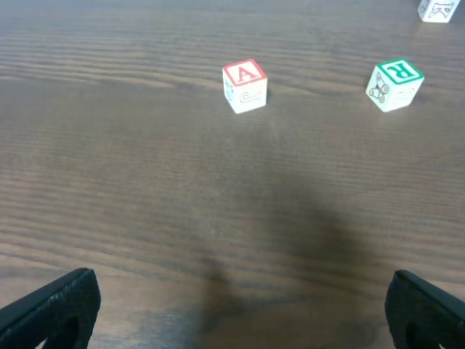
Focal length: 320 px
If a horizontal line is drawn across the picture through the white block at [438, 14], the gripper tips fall below it.
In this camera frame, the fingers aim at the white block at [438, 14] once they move up.
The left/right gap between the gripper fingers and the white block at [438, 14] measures 8.8 inches right.
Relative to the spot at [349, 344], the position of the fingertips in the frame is higher.
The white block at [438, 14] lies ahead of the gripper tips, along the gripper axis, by 12.7 inches.
